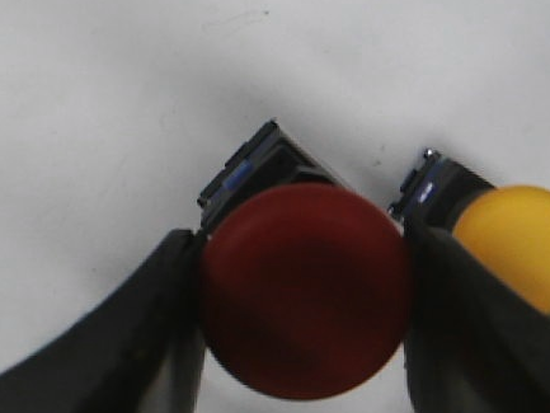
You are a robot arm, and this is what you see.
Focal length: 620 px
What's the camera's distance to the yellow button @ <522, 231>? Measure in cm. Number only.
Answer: 16.9
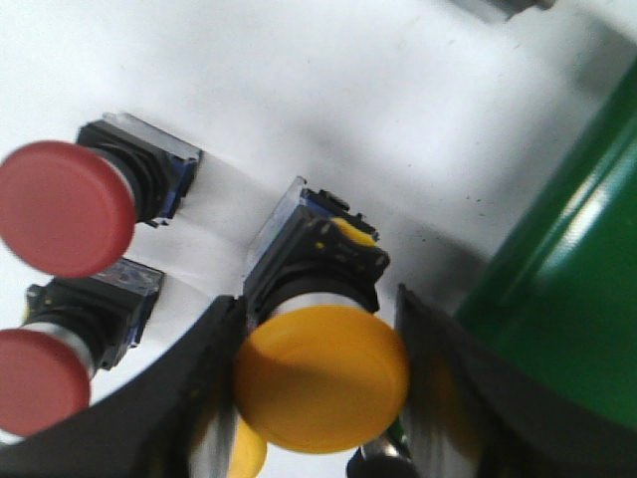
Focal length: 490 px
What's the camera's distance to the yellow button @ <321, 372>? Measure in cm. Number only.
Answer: 10.1
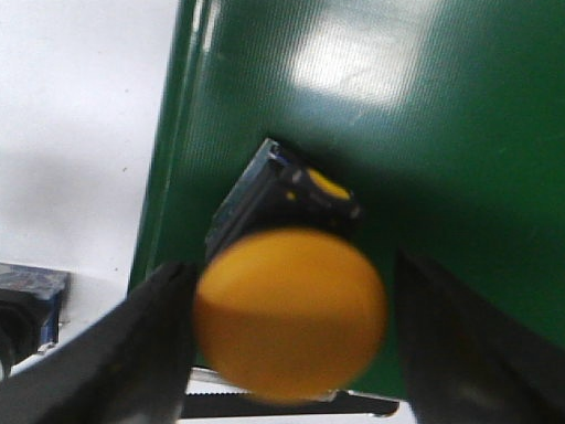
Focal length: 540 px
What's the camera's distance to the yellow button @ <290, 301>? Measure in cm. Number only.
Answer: 11.0
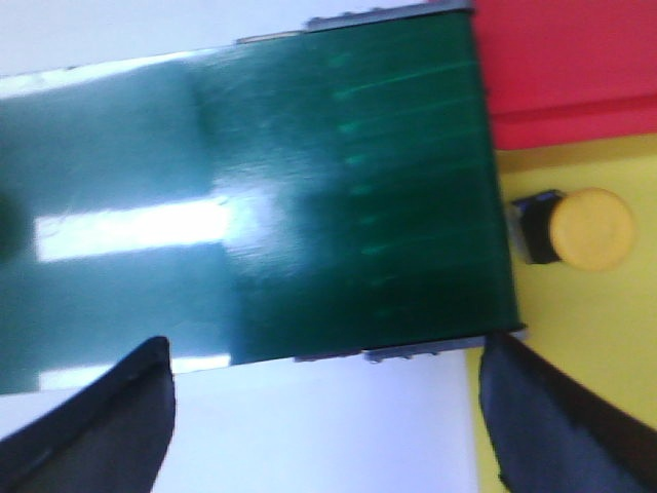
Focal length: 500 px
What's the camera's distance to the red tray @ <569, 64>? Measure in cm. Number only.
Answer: 30.4
